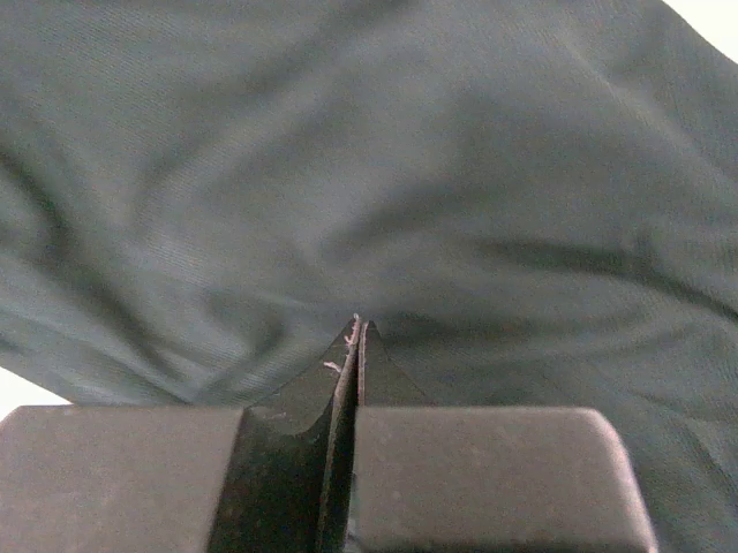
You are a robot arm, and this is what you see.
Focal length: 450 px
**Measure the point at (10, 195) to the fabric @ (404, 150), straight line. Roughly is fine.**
15 centimeters

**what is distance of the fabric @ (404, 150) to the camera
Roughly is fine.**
16 centimeters

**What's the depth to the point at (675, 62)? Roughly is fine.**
16 centimeters

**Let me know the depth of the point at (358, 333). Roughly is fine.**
13 centimeters

